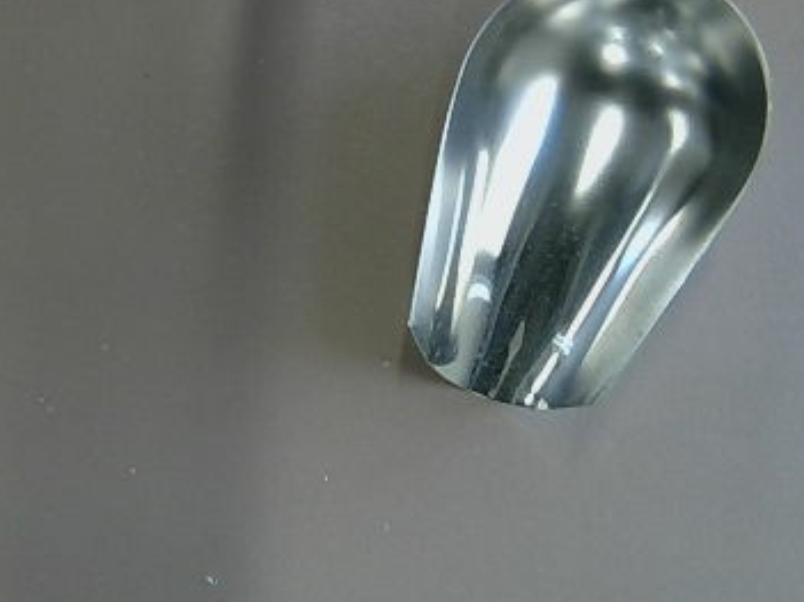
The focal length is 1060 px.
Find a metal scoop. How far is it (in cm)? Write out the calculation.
Position in the image: (594, 179)
Edges: (479, 31), (766, 127)
Size in the image = √((766 - 479)² + (127 - 31)²) = 303 px
Physical size ≈ 9.5 cm
Depth = focal length · physical size / size in the image = 1060 · 9.5 / 303 = 33.2 cm
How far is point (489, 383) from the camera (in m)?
0.360
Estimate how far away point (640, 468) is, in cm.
36.7
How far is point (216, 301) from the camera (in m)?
0.372
